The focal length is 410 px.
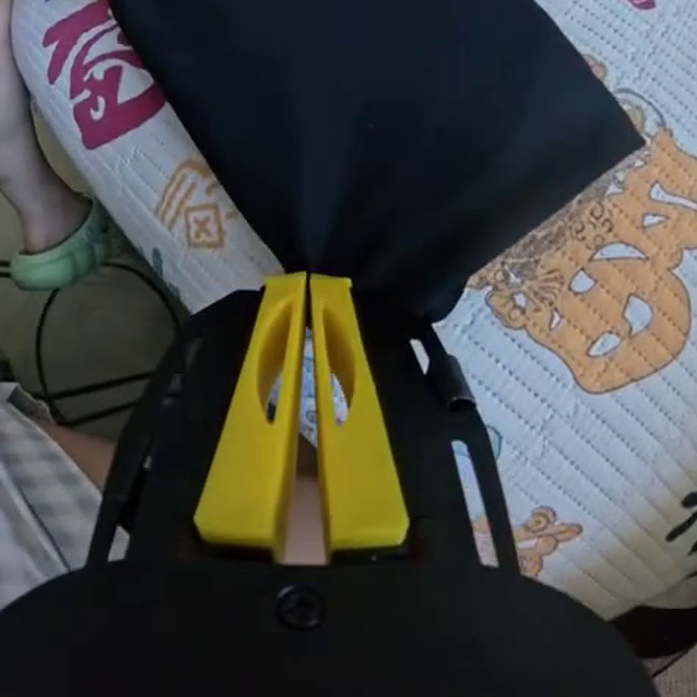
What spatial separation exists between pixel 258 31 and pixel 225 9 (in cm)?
3.0

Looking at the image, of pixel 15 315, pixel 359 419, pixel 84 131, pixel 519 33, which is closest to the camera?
pixel 359 419

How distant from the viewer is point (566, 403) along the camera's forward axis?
0.200 metres

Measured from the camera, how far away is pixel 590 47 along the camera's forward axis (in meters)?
0.184

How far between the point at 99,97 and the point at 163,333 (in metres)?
0.625

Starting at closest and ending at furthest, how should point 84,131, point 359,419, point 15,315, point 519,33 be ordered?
point 359,419, point 519,33, point 84,131, point 15,315

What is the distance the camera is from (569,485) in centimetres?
20.3

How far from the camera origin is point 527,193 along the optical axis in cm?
17.2

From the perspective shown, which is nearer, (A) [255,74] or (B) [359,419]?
(B) [359,419]

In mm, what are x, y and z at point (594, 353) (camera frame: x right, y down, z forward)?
(130, 6, 198)

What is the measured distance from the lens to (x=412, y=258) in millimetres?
173

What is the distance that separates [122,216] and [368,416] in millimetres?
247

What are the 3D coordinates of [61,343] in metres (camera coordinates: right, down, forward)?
(-0.659, 0.006, 0.806)

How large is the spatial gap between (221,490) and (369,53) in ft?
0.666

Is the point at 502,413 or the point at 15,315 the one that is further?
the point at 15,315

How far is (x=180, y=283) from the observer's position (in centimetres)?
23.4

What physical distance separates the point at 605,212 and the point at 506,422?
0.123 metres

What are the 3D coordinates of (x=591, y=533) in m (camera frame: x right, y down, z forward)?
(0.139, 0.107, 0.204)

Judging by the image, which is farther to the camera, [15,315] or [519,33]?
[15,315]

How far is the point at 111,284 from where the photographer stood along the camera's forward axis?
794 mm

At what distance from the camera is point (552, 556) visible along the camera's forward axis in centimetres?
20.8

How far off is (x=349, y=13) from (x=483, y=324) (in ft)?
0.581

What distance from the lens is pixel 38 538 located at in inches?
6.01
